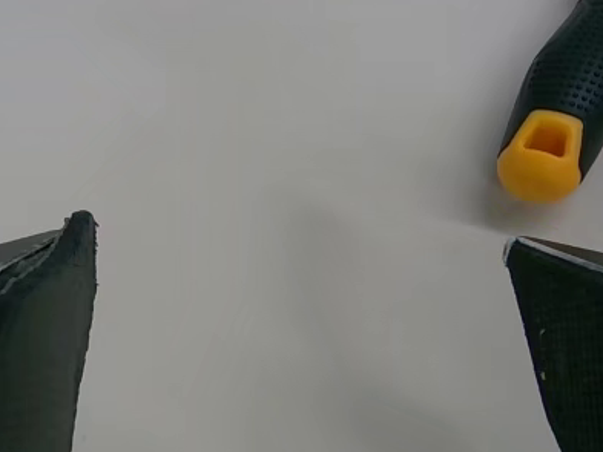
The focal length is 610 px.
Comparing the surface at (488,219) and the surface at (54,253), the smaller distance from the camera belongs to the surface at (54,253).
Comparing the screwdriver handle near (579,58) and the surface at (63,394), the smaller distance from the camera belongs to the surface at (63,394).
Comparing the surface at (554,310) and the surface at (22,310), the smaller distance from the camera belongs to the surface at (22,310).
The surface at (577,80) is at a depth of 17.4cm.
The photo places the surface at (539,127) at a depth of 17.2cm.
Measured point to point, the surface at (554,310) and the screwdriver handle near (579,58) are 11.6cm apart.
